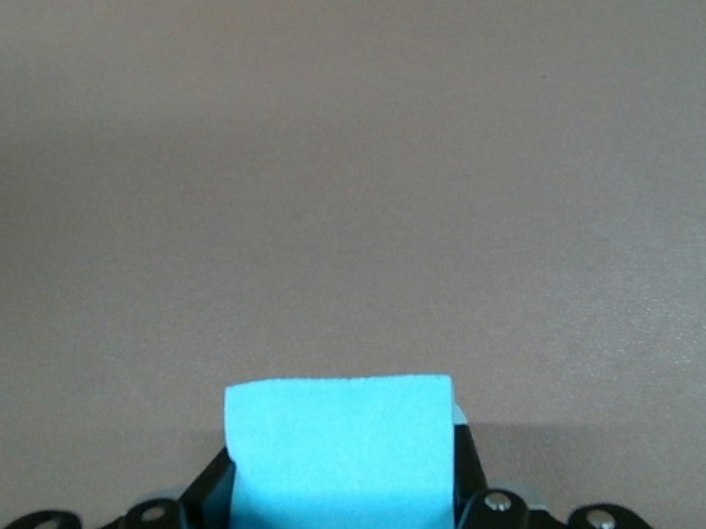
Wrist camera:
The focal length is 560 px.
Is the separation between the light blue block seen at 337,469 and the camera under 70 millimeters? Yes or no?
No
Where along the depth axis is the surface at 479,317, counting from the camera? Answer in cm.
19.7 centimeters
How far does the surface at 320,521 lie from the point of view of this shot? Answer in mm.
123 millimeters
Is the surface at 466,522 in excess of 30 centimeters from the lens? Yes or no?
No
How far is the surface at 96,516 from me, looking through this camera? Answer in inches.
7.8 inches
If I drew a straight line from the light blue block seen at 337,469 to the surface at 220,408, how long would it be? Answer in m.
0.090 meters
